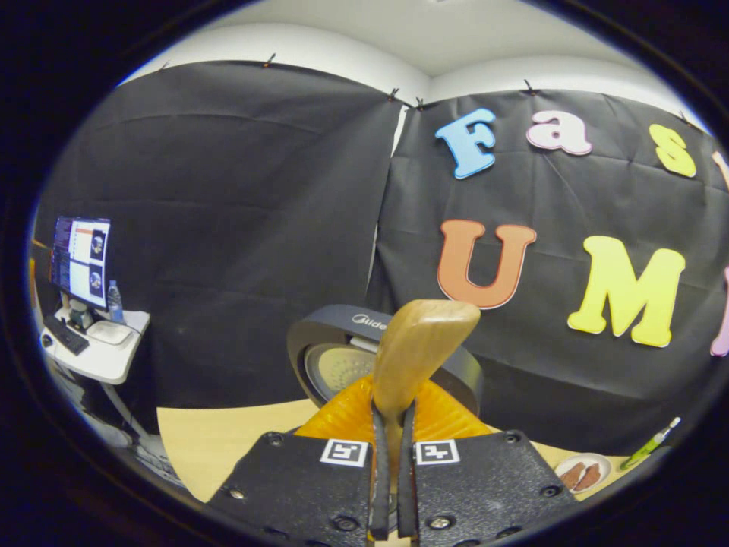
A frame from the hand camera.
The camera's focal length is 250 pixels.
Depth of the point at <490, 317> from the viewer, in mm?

about 631 millimeters

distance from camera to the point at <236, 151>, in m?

about 0.906 meters

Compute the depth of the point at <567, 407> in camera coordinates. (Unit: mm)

about 388 millimeters

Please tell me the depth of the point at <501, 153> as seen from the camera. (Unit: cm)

about 64.7 centimeters

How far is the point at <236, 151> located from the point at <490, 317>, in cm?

about 130.7 centimeters

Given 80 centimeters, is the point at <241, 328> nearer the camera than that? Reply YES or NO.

NO

